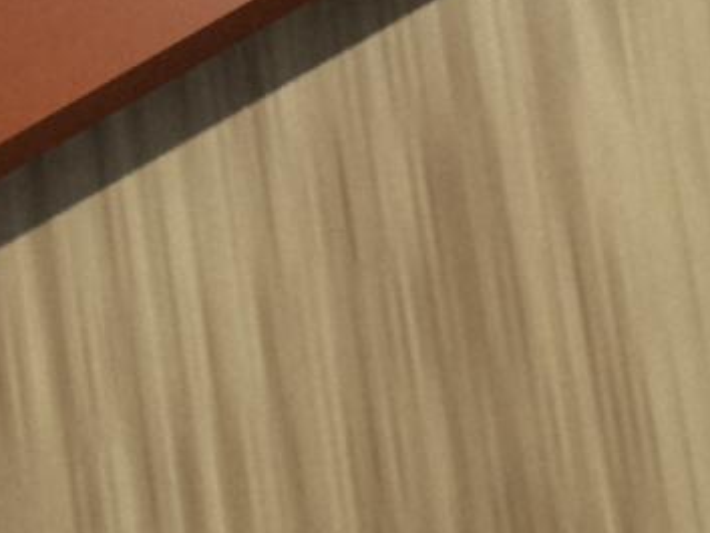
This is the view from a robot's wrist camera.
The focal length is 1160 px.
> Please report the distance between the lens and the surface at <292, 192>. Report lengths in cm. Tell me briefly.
The surface at <292, 192> is at a depth of 18.2 centimeters.
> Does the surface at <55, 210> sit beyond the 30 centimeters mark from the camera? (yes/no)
no
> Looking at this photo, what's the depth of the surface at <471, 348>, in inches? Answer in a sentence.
From the viewpoint of this photo, the surface at <471, 348> is 7.0 inches away.
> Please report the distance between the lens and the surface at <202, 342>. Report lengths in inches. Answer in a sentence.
The distance between the lens and the surface at <202, 342> is 7.1 inches.
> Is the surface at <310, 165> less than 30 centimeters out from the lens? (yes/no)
yes
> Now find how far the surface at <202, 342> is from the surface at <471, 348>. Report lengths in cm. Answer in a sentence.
The direct distance between the surface at <471, 348> and the surface at <202, 342> works out to 4.2 centimeters.
